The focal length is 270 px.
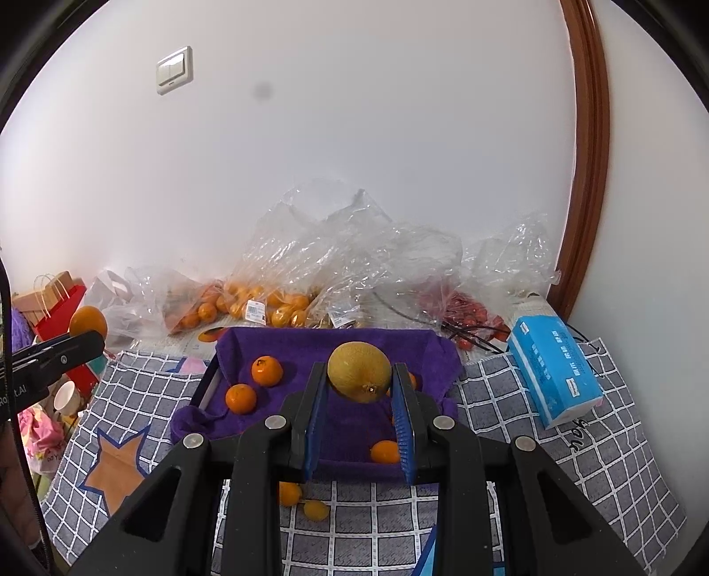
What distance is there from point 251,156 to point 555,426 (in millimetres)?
627

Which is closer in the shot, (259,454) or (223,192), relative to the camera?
(259,454)

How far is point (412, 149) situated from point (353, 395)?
423 millimetres

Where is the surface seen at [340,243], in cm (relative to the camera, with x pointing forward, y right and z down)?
(42.2, -3.0, -9.1)

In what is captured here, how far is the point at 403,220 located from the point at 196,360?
0.440 meters

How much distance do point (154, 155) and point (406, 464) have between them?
2.086 feet

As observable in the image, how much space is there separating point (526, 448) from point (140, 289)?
49.4 cm

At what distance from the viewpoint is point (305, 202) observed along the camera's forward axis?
1.493ft

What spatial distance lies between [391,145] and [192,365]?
49.5cm

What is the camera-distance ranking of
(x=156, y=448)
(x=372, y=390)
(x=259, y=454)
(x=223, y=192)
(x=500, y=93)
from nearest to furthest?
(x=259, y=454), (x=372, y=390), (x=156, y=448), (x=500, y=93), (x=223, y=192)

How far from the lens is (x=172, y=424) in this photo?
0.261m

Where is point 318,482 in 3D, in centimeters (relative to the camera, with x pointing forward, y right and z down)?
(24.8, -4.4, 19.6)

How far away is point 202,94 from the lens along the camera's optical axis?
12.74 inches

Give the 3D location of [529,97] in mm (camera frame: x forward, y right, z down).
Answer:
(313, 305, -368)

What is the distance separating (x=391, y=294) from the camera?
0.388m

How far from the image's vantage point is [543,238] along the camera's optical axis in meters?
0.380

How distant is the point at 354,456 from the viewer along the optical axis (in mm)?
271

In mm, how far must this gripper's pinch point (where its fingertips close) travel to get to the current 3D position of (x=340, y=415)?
216

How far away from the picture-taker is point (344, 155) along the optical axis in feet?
1.343

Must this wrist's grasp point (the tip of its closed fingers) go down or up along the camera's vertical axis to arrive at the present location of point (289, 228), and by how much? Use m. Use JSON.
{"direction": "up", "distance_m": 0.153}

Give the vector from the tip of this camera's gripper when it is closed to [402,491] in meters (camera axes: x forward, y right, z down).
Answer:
(0.104, 0.044, 0.161)

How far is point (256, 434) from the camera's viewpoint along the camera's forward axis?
0.069 metres

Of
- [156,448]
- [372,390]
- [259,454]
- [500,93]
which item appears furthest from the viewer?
[500,93]

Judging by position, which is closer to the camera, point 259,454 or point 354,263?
point 259,454

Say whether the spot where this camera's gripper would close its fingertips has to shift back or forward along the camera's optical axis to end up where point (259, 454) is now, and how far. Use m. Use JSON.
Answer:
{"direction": "back", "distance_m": 0.068}

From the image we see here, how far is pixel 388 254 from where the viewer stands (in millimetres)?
363

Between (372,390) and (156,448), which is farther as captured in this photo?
(156,448)
